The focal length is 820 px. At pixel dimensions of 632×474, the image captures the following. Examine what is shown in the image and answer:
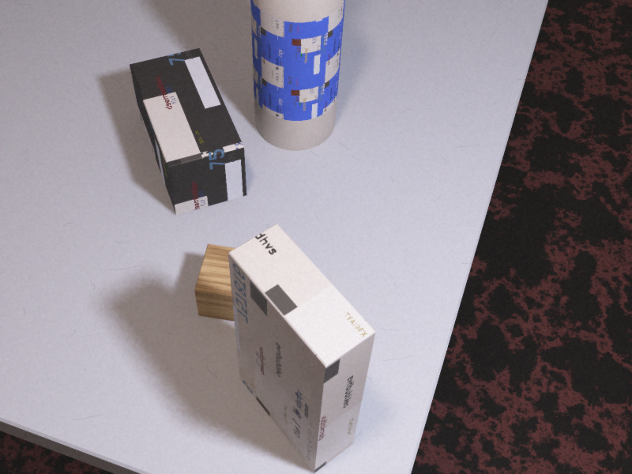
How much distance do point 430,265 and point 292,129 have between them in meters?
0.173

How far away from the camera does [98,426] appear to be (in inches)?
23.37

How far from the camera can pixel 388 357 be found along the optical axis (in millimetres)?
634

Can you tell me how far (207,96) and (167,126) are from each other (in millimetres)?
46

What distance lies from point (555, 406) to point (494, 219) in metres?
0.442

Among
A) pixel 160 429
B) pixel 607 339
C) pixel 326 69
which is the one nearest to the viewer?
pixel 160 429

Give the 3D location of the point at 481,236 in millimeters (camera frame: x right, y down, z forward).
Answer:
(358, -1, 1765)

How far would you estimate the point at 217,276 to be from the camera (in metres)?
0.623

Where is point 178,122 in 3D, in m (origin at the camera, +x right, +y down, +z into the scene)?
(-0.115, -0.096, 0.678)

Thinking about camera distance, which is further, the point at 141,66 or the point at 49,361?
the point at 141,66

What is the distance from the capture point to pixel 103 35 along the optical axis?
83.1cm

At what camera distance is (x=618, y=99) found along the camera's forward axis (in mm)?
2020

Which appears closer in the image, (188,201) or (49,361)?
(49,361)

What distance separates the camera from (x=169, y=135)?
669 mm

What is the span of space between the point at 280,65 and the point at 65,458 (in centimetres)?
103.7

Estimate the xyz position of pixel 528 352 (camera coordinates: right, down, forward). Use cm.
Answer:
(41.8, 22.8, 160.8)

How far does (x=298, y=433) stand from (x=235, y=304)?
0.347ft

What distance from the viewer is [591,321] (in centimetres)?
165.3

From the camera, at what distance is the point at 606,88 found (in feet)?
6.697

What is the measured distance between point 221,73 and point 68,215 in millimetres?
213

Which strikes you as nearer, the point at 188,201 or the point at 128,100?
the point at 188,201

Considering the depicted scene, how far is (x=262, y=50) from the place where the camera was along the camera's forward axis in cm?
66.7

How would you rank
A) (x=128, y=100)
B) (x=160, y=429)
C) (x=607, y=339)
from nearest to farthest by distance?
(x=160, y=429) < (x=128, y=100) < (x=607, y=339)
